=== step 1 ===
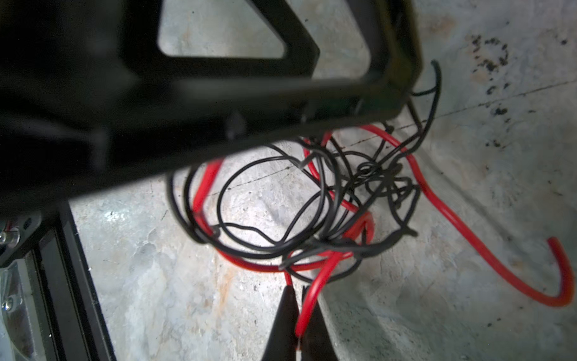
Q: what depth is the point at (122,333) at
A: Approximately 6.1 inches
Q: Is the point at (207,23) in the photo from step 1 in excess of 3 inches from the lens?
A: Yes
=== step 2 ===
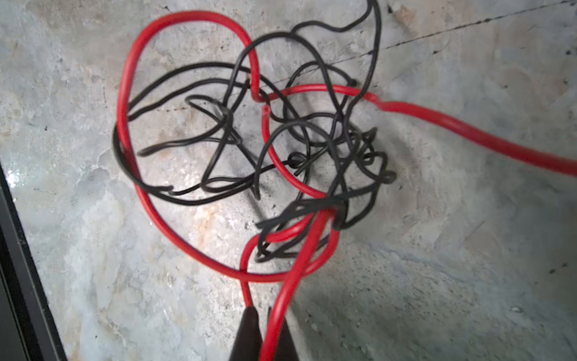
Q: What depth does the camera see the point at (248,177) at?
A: Approximately 5.0 inches
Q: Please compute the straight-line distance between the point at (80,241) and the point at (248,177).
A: Approximately 3.8 inches
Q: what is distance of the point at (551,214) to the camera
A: Approximately 4.4 inches
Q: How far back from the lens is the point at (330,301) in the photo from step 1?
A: Approximately 4.5 inches
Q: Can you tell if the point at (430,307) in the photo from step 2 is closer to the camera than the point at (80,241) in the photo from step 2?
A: Yes
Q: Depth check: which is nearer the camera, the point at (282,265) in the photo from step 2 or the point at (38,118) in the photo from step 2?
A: The point at (282,265) in the photo from step 2
